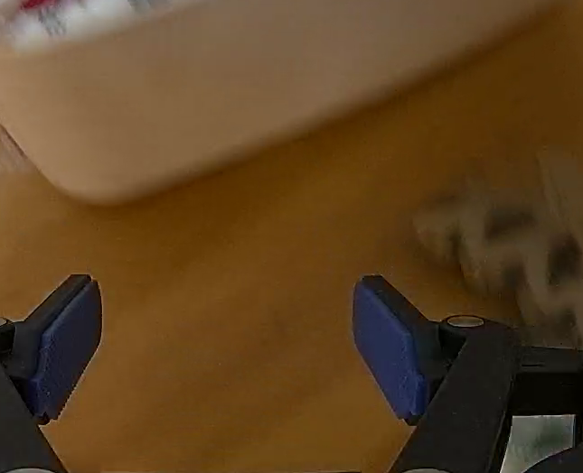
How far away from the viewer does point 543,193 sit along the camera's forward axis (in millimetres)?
245

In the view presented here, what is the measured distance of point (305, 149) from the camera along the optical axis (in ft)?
0.878

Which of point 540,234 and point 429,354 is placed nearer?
point 429,354

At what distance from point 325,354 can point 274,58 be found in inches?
4.12

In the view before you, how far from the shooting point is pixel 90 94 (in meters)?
0.176

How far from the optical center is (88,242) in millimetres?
254

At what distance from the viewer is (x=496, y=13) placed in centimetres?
25.2

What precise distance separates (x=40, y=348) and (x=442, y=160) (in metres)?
0.200

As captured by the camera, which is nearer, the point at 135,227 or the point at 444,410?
the point at 444,410

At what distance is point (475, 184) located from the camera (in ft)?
0.848

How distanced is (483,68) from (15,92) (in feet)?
0.650

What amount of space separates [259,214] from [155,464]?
0.102m

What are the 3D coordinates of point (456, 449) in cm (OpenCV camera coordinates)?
(1.9, 2.4, 7.2)

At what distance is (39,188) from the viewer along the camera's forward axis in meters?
0.264

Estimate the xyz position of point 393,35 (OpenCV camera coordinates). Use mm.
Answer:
(36, -68, 223)

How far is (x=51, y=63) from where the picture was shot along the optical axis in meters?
0.159

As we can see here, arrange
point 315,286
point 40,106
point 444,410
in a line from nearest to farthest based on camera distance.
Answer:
point 444,410, point 40,106, point 315,286

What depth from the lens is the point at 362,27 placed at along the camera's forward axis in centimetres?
20.7

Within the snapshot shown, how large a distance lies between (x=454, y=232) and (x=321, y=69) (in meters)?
0.075

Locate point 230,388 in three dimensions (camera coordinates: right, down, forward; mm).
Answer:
(-20, 54, 233)

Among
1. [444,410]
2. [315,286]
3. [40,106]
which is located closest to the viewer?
[444,410]

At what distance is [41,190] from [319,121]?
11.7 cm

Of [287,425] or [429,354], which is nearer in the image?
[429,354]
